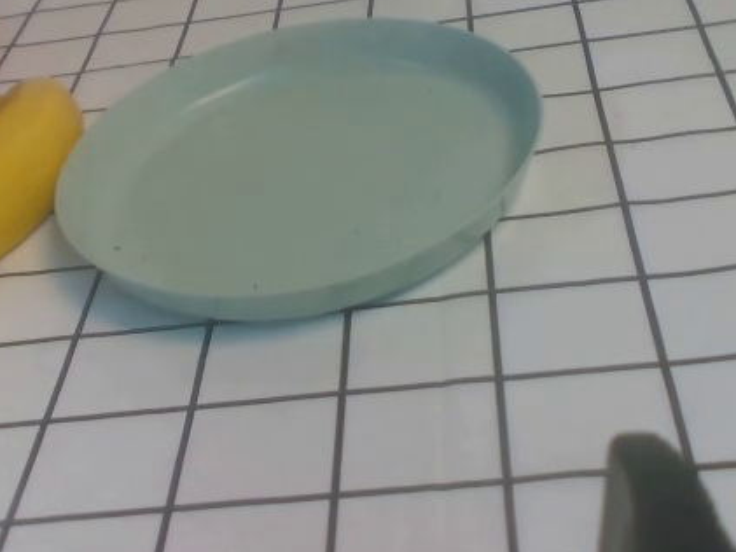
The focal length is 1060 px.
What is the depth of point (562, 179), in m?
0.41
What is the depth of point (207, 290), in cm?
36.2
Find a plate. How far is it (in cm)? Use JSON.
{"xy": [303, 170], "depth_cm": 43.4}
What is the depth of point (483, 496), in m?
0.29
